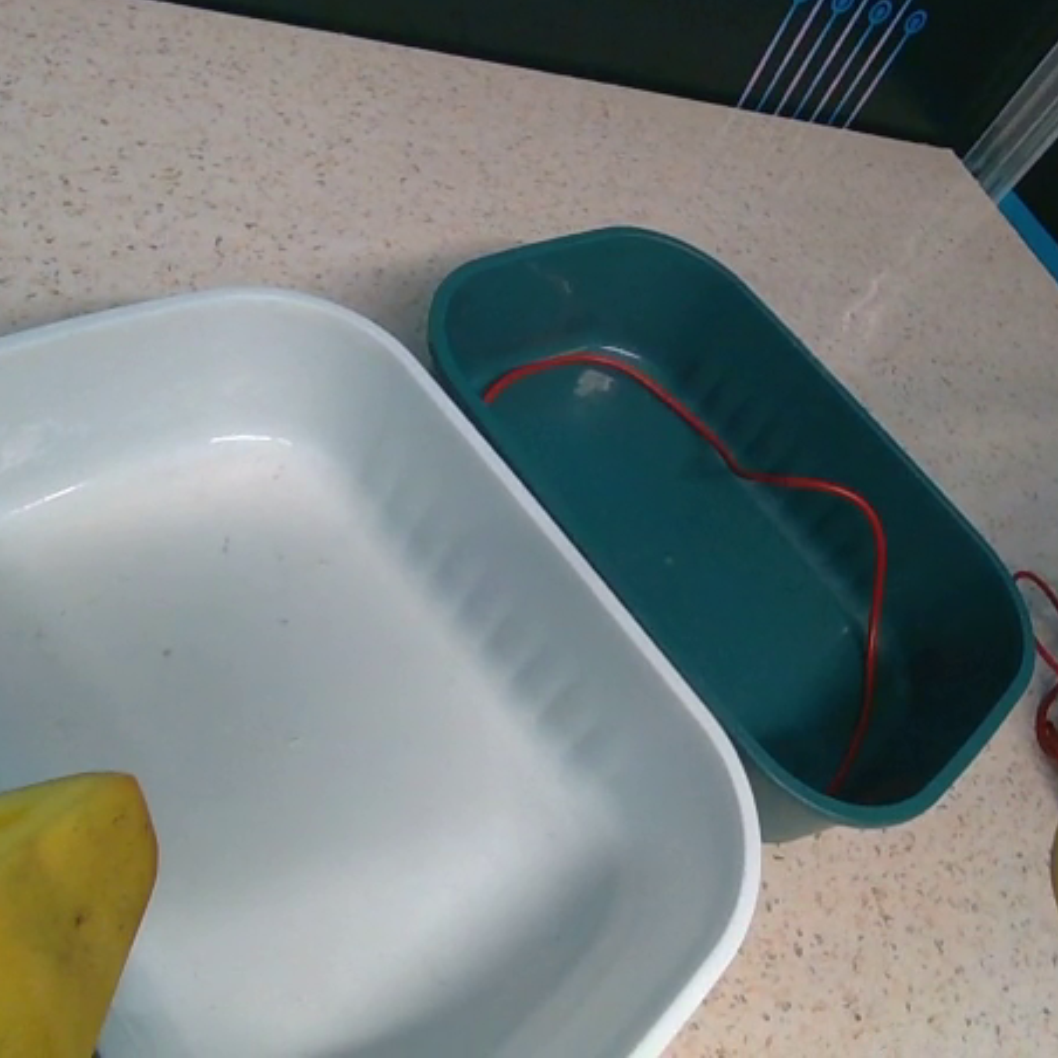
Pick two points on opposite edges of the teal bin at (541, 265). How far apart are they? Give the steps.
Actual size ≈ 24.7 cm
Opposite edges: (555, 239), (947, 790)
Size in pixels = √((947 − 555)² + (790 − 239)²) = 676 px
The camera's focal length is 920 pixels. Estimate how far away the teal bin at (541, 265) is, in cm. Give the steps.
Depth = focal length × actual size ÷ size in pixels = 920 × 24.7 ÷ 676 = 33.6 cm
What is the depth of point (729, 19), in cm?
60.3
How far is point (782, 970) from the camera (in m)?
0.30
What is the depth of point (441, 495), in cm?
30.6
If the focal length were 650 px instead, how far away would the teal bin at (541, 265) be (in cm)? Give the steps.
Depth = focal length × actual size ÷ size in pixels = 650 × 24.7 ÷ 676 = 23.8 cm
